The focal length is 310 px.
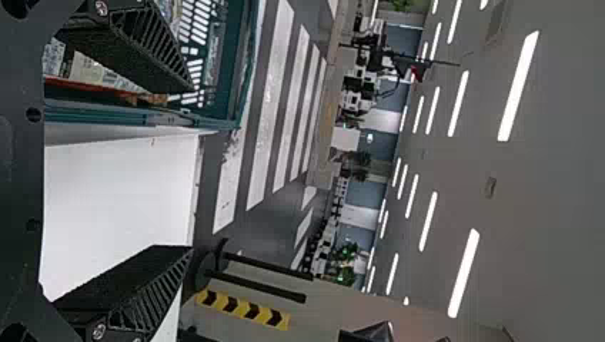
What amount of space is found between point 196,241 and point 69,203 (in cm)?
210.6

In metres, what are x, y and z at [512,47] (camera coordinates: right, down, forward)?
(2.750, -1.599, 4.010)

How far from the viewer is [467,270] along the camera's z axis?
12.824 feet

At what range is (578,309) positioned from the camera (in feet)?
6.811

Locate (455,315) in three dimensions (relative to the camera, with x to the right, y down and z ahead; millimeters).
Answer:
(1963, 1878, 3934)

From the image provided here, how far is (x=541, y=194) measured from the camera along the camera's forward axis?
2.745 metres

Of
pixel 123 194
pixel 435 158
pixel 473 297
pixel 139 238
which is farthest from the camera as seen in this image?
pixel 435 158

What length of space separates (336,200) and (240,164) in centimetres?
1207.3

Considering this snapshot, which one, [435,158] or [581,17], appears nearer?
[581,17]

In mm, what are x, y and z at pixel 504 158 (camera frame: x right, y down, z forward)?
(2346, -125, 3574)

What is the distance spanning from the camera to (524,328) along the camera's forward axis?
258.1cm

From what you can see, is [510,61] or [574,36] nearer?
[574,36]

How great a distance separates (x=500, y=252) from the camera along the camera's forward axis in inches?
126.75

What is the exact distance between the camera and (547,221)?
2.579 m

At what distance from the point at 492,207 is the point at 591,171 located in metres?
1.459

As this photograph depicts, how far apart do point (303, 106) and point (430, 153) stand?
4062 millimetres

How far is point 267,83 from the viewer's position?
10.281 feet

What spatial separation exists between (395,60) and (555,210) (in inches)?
169.05

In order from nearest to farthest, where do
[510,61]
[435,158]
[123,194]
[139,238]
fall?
[123,194], [139,238], [510,61], [435,158]

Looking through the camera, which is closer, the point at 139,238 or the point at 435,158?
the point at 139,238

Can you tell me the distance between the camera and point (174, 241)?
2.076 feet

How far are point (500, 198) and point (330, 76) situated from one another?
4221 millimetres

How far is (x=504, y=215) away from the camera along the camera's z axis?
3.294m
